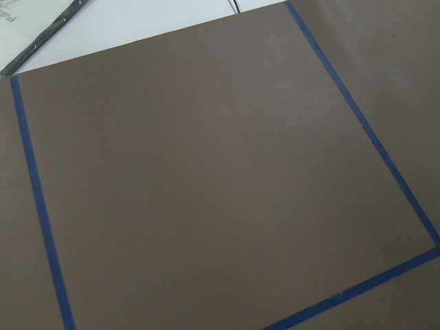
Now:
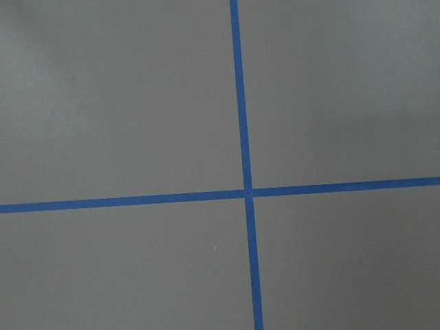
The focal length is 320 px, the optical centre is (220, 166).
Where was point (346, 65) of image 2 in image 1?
[174, 214]
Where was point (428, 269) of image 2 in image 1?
out of view
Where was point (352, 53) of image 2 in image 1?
[177, 198]
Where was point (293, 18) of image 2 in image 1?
[105, 177]
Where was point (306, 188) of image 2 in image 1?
out of view
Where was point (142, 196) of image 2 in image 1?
out of view
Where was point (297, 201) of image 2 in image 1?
out of view
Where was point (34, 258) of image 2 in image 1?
out of view
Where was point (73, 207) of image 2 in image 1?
out of view
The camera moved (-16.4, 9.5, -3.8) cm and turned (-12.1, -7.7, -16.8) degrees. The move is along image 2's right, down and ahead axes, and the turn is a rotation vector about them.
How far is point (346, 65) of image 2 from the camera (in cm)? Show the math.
Match in image 1: (174, 214)
Lens distortion: small
Without the rotation = (174, 214) rotated by (12.1, 7.7, 16.8) degrees = (215, 138)
Shift in x = 215 - 346 = -131 px
Pixels from centre = 215 - 220 = -5 px
Depth = (focal length × move right - pixels from centre × move ahead) / shift = (320 × (-16.4) - (-5) × (-3.8)) / (-131) = (-5248 - 19) / (-131) = -5267 / (-131) = 40.2 cm
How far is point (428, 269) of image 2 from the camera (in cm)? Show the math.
Match in image 1: out of view, so can't triangulate
Depth ≈ 36.0 cm
